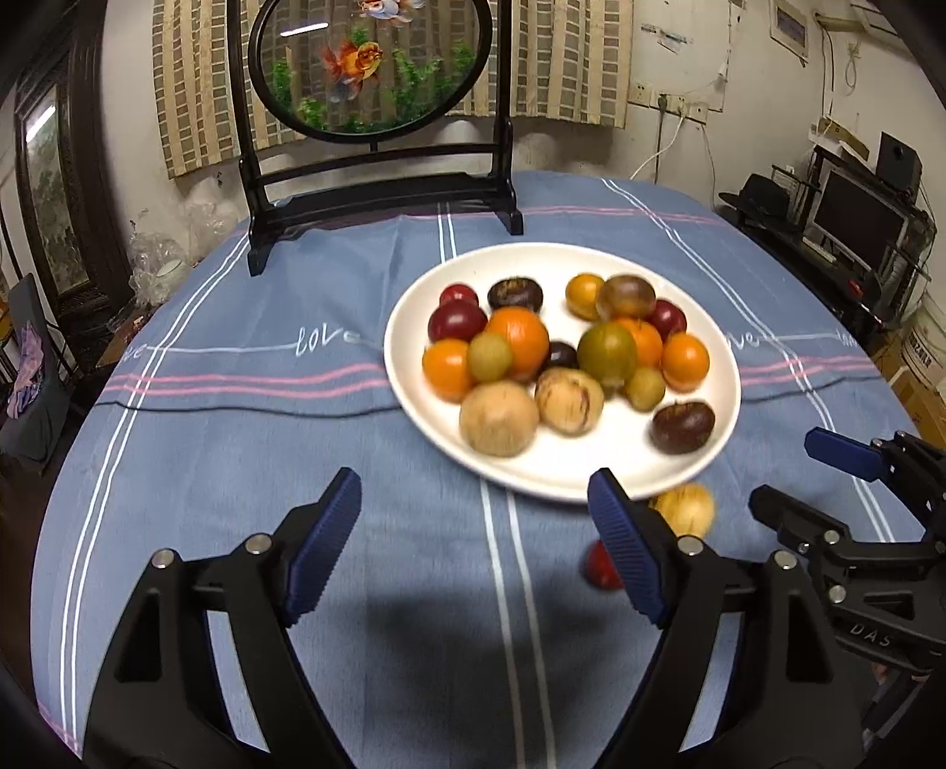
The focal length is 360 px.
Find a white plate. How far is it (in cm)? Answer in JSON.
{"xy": [556, 465], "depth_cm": 20.0}
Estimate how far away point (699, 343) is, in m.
0.22
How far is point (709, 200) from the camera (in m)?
1.07
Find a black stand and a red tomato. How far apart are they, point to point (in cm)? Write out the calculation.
Black stand: pixel (491, 190), depth ~ 45.8 cm
Red tomato: pixel (458, 289), depth ~ 27.5 cm
Difference across the image ~ 19.3 cm
Depth difference = 45.8 - 27.5 = 18.3 cm
Distance = sqrt(difference across the image**2 + depth difference**2) = sqrt(19.3**2 + 18.3**2) = 26.6 cm
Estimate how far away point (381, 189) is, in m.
0.43
